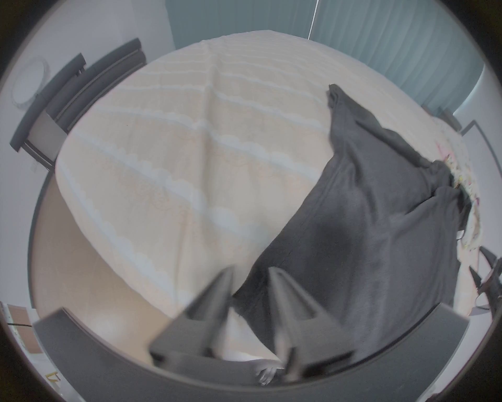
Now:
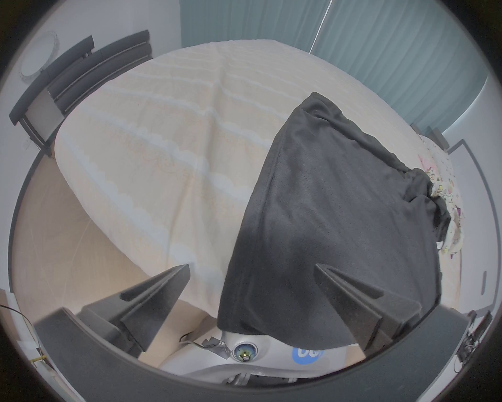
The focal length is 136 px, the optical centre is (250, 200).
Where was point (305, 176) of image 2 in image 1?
[324, 196]
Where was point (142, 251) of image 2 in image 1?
[151, 296]
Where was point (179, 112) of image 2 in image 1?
[168, 130]
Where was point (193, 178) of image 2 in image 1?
[191, 215]
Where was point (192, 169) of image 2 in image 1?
[189, 205]
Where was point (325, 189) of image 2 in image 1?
[348, 209]
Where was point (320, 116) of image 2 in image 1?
[334, 111]
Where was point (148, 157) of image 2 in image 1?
[140, 191]
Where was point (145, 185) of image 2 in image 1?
[141, 226]
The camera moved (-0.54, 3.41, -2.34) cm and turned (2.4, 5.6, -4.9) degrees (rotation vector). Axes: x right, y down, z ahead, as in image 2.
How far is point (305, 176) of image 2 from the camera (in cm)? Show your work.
In image 1: (324, 196)
Lens distortion: too large to triangulate
Depth by eye ≈ 14.4 cm
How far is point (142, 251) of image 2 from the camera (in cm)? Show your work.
In image 1: (151, 296)
Lens distortion: too large to triangulate
Depth by eye ≈ 9.9 cm
